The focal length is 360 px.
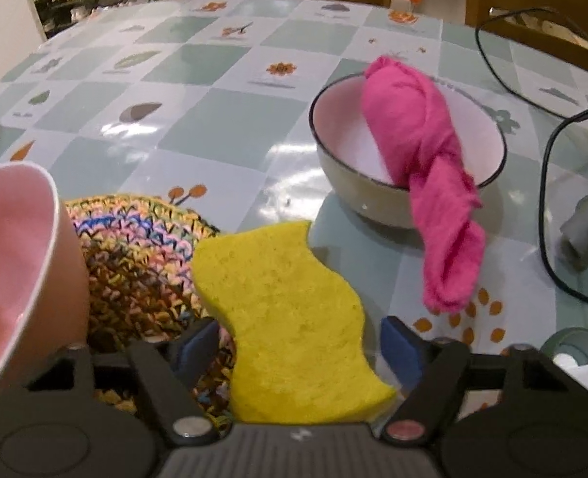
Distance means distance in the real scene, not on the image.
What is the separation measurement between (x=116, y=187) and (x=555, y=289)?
1.039 ft

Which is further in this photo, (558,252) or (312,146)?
(312,146)

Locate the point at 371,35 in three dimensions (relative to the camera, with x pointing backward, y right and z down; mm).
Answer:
(-388, 95, -250)

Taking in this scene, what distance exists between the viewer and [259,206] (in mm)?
233

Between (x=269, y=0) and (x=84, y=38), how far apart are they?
326mm

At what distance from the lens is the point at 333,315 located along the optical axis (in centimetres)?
14.8

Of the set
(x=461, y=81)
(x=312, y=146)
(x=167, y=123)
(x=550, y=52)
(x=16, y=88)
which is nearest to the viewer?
(x=312, y=146)

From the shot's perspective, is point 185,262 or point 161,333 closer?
point 161,333

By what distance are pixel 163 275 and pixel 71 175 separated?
0.500 feet

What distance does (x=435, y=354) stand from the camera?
0.091 m

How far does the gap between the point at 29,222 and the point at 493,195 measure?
29.9 centimetres

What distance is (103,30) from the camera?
1.601 feet

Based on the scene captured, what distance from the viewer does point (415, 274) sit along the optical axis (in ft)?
0.652

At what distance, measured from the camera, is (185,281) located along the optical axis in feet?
0.641

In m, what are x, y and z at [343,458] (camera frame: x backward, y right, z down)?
(-0.049, 0.008, 0.035)

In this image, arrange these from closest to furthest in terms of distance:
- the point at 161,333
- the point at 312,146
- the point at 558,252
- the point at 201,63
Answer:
1. the point at 161,333
2. the point at 558,252
3. the point at 312,146
4. the point at 201,63

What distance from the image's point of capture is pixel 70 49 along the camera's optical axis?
45.7 cm

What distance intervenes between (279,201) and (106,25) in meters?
0.552

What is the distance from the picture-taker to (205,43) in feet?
1.288

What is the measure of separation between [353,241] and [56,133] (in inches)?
12.47

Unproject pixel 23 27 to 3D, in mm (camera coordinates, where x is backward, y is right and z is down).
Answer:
(-1107, -1262, -978)

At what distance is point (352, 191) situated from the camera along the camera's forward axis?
18.2cm

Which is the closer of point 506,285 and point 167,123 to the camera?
point 506,285
